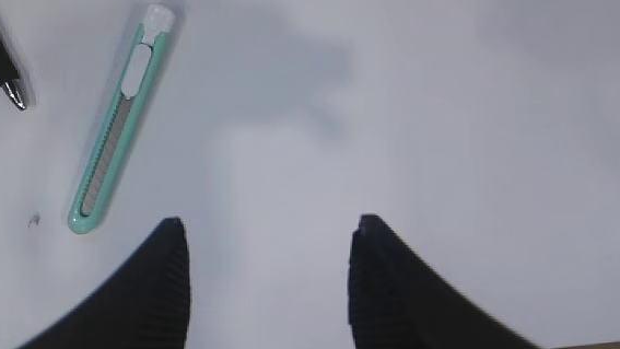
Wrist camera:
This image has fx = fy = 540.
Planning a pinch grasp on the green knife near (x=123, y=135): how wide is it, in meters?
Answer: 0.018 meters
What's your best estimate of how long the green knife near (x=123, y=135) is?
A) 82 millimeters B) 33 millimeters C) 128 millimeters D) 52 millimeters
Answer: C) 128 millimeters
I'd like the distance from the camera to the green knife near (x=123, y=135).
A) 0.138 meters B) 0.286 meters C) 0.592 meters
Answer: B) 0.286 meters
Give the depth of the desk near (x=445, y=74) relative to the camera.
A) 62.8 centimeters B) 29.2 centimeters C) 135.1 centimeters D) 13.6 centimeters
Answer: B) 29.2 centimeters
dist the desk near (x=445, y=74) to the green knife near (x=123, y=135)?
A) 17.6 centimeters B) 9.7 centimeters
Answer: A) 17.6 centimeters
